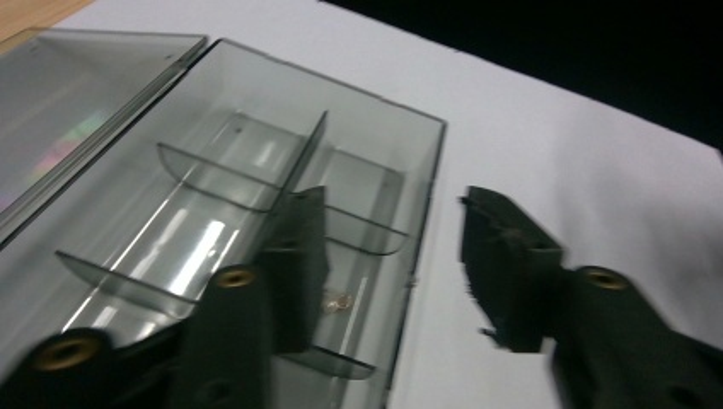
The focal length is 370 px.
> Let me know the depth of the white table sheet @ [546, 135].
about 283 mm
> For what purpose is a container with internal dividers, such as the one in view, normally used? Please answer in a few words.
Storing and sorting small items.
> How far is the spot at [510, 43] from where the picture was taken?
about 360 mm
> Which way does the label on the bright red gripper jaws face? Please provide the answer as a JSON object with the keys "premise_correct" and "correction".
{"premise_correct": false, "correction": "The gripper jaws are black, not bright red, and no label is visible on them."}
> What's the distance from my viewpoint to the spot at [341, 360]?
about 133 mm
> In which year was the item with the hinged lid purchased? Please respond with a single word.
Unknown
